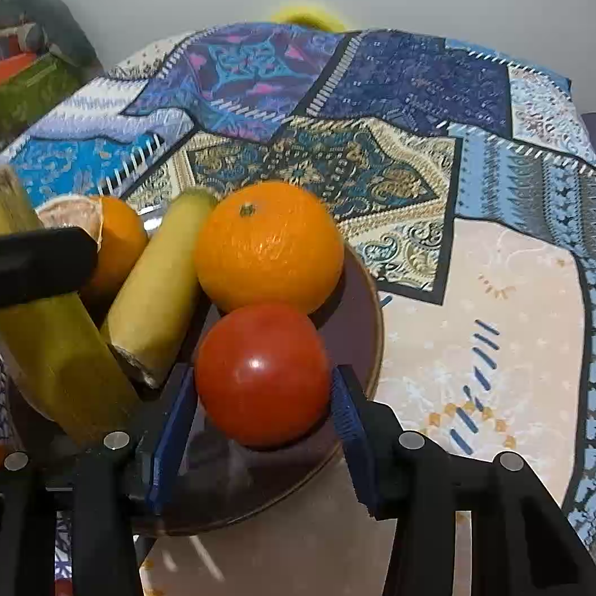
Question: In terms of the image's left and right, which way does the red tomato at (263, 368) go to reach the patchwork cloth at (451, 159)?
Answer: right

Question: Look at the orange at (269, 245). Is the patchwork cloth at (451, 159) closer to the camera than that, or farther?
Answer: farther

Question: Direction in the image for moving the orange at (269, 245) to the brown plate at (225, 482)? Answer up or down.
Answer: down

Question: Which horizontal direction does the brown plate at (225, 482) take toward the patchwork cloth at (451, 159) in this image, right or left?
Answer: right

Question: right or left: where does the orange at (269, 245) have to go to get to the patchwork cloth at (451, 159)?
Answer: right

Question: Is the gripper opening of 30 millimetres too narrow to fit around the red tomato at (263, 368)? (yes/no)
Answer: yes

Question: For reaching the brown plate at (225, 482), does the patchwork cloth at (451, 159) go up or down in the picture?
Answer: down

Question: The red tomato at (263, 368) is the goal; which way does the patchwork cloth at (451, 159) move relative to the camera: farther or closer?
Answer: closer

